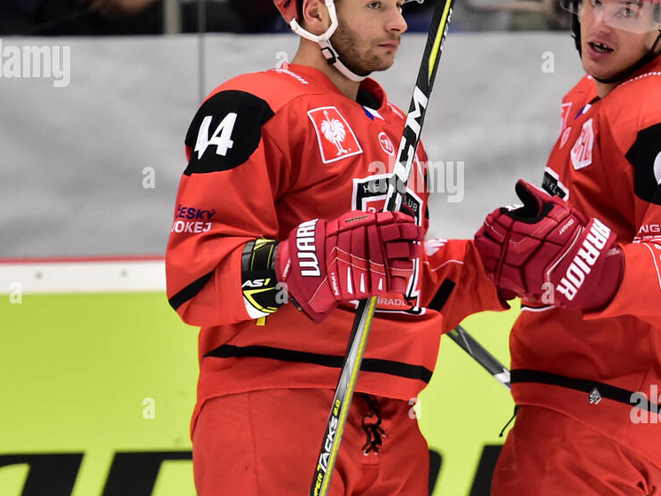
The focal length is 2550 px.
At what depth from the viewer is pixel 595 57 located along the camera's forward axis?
16.2 ft

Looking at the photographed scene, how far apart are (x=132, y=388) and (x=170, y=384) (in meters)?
0.11

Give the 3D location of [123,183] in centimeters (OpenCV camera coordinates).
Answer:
(-59, -18, 723)

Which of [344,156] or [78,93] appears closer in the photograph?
[344,156]

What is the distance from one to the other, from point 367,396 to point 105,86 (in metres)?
2.65

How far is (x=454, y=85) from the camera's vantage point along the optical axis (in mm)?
7288

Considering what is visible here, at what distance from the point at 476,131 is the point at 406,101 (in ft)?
0.85

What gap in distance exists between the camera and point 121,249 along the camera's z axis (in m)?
7.21

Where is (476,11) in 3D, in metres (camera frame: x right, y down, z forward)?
(0.42, -0.69, 7.37)

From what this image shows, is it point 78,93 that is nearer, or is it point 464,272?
point 464,272

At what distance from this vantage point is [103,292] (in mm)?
7152

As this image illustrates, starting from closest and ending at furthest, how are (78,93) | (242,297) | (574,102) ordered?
(242,297)
(574,102)
(78,93)

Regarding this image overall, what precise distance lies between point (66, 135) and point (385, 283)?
9.95ft

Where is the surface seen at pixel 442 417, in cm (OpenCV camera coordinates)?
(31, 47, 706)

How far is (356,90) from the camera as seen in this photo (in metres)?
5.02

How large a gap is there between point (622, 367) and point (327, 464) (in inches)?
26.8

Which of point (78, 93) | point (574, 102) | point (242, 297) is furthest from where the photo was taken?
point (78, 93)

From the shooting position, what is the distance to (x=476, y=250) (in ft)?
17.1

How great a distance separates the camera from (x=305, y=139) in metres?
4.68

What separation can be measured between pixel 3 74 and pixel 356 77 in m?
2.45

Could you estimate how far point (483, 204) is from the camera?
23.8 feet

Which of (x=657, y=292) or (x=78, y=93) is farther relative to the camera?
(x=78, y=93)

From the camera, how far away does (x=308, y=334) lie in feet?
15.5
